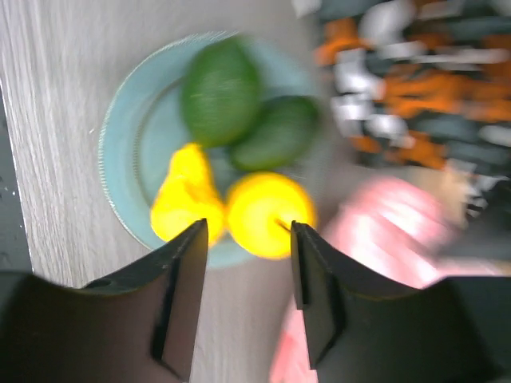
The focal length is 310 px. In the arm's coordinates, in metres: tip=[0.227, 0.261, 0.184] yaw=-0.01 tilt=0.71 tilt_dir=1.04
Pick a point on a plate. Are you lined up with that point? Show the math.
Plate: pixel (144, 129)
Spot straight below the gripper: (191, 173)
Error right in the picture ≈ -0.032 m
Error up in the picture ≈ 0.036 m
Picture right, in the arm's axes = (cos(yaw), sin(yaw)) = (cos(-0.01), sin(-0.01)) = (1.000, -0.010)
Picture up, in the arm's axes = (-sin(yaw), cos(yaw)) = (0.010, 1.000)
Move = error right * picture right + error up * picture up = -0.032 * (1.000, -0.010) + 0.036 * (0.010, 1.000) = (-0.032, 0.036) m
Target = tip + move = (0.227, 0.261) + (-0.032, 0.036) = (0.195, 0.297) m
Length of the move = sqrt((-0.032)^2 + 0.036^2) = 0.048 m
Lined up (within 0.02 m)? 0.048 >= 0.02, so no
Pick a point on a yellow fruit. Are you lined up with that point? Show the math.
Yellow fruit: pixel (265, 201)
Spot straight below the gripper: (191, 173)
Error right in the picture ≈ 0.056 m
Error up in the picture ≈ -0.022 m
Picture right, in the arm's axes = (cos(yaw), sin(yaw)) = (cos(-0.01), sin(-0.01)) = (1.000, -0.010)
Picture up, in the arm's axes = (-sin(yaw), cos(yaw)) = (0.010, 1.000)
Move = error right * picture right + error up * picture up = 0.056 * (1.000, -0.010) + (-0.022) * (0.010, 1.000) = (0.056, -0.023) m
Target = tip + move = (0.227, 0.261) + (0.056, -0.023) = (0.283, 0.238) m
Length of the move = sqrt(0.056^2 + (-0.023)^2) = 0.061 m
Lined up (within 0.02 m)? 0.061 >= 0.02, so no
